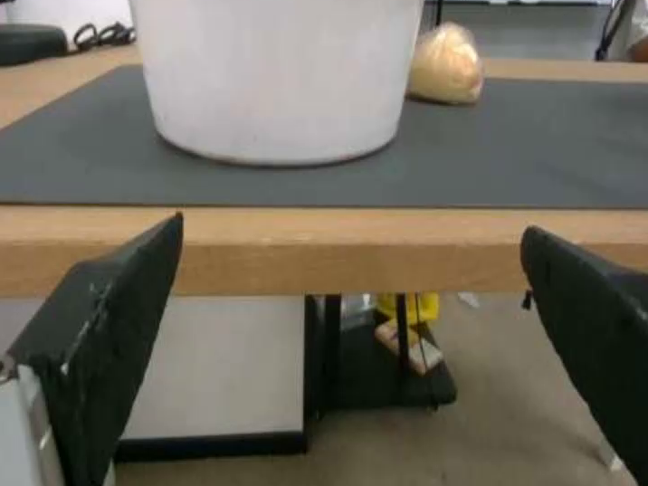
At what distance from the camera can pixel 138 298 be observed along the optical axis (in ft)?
0.351

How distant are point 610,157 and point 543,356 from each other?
1.316 m

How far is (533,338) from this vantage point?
1.600 m

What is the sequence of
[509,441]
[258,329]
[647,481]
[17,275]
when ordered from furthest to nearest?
[509,441]
[258,329]
[17,275]
[647,481]

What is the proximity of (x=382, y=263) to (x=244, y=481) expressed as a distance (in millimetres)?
973

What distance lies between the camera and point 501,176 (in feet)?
1.050

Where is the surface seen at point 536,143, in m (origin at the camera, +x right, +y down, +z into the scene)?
(0.187, -0.066, 0.386)

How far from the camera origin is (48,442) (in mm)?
78

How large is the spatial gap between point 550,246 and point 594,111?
18.41 inches

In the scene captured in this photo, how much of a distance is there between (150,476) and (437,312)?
3.316 feet

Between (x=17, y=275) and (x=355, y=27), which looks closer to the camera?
(x=17, y=275)

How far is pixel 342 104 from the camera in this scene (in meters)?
0.299

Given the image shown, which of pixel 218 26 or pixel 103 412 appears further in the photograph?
pixel 218 26

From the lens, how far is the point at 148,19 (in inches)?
10.76

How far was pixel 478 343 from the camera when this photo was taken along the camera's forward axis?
1.553 m

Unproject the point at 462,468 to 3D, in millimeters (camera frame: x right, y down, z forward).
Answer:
(364, 444, 1154)

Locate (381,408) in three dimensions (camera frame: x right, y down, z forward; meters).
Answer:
(0.164, 0.352, 1.246)

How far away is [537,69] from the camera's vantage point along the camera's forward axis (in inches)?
28.33

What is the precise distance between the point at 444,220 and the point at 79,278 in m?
0.213

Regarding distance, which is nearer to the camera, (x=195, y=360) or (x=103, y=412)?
(x=103, y=412)

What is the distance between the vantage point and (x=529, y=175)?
32.6 cm

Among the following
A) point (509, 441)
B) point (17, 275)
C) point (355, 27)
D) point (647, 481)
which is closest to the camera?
point (647, 481)

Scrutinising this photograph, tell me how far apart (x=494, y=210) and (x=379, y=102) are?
0.321ft
